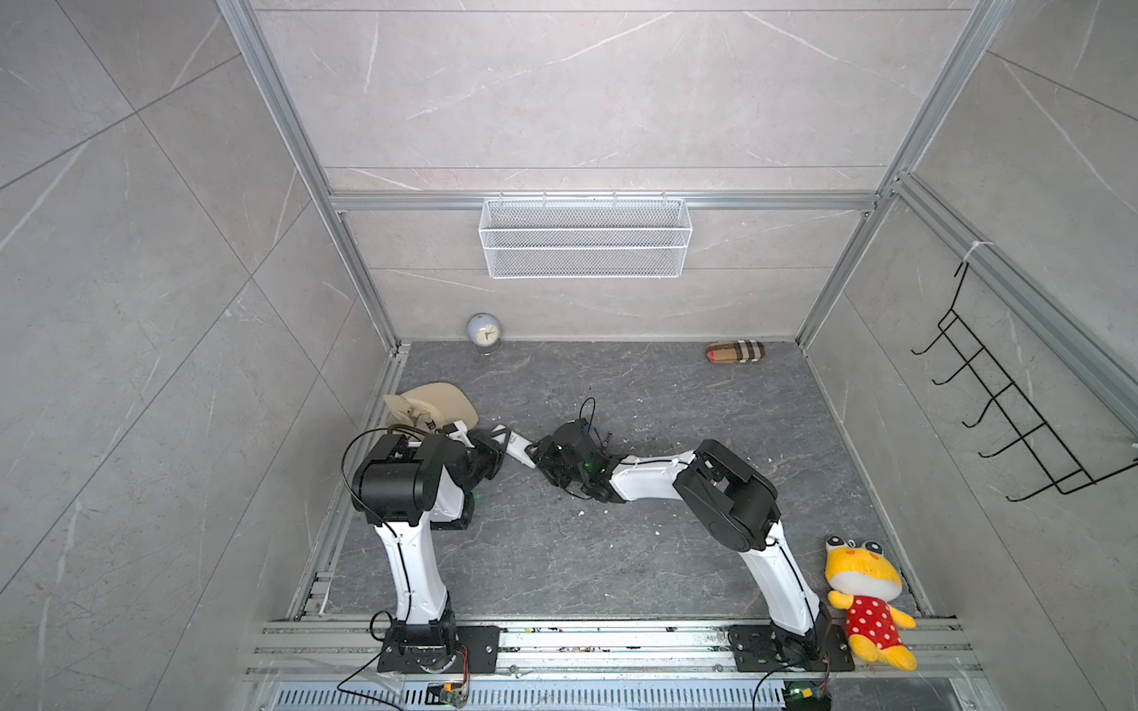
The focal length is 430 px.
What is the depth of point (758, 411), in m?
1.09
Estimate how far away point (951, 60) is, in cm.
75.2
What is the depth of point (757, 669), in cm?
73.1
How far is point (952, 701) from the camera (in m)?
0.72
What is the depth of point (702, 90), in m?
0.78
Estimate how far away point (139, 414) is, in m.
0.56
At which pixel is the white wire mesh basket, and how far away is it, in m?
(513, 246), 0.953 m
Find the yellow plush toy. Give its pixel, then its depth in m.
(863, 582), 0.766 m
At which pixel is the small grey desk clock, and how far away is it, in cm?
(483, 330), 116.1 cm
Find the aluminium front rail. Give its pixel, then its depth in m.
(281, 647), 0.763 m
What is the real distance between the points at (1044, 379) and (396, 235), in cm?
122.3
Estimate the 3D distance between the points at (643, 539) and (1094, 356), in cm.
71.3
